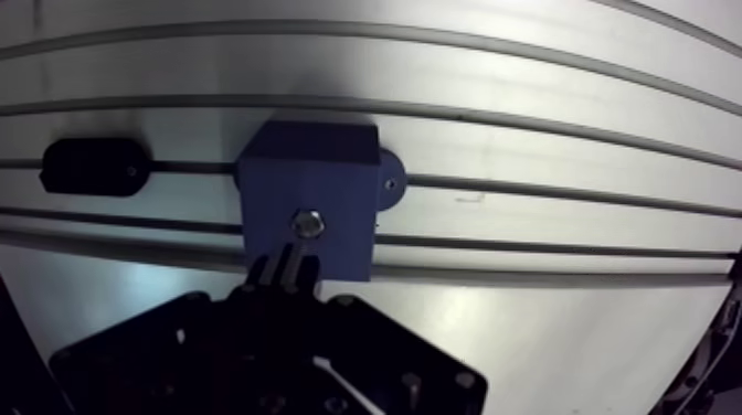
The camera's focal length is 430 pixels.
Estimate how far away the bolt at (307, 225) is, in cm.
24.2
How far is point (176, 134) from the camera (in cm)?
27.4
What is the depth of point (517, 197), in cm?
29.9
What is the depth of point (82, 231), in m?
0.314
